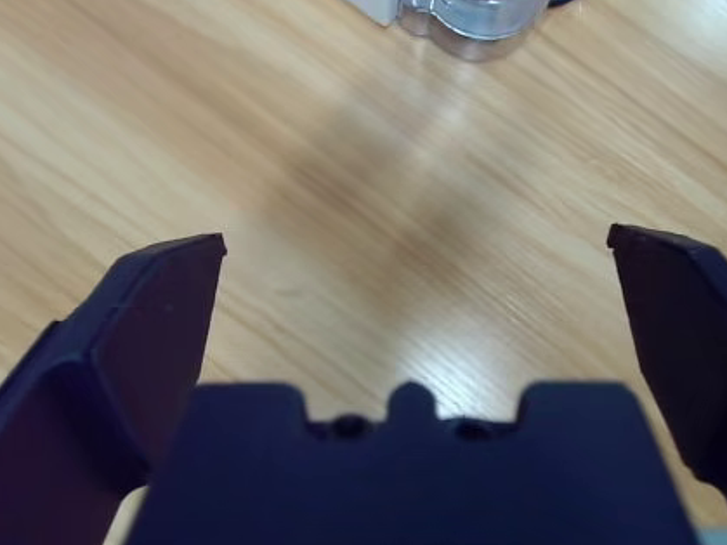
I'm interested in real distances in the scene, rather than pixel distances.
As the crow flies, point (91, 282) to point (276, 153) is 4.8 inches.
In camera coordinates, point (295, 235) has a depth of 11.3 inches.
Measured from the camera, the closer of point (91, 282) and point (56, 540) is point (56, 540).
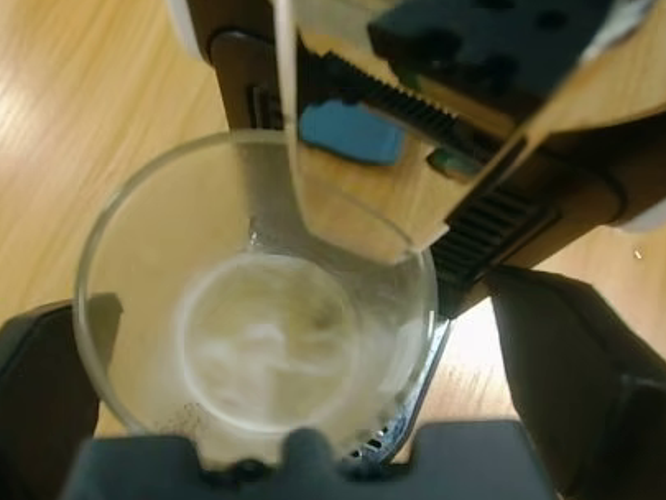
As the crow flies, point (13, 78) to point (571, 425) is 10.6 inches.
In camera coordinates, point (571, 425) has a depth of 3.4 inches.
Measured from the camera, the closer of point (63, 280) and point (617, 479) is point (617, 479).
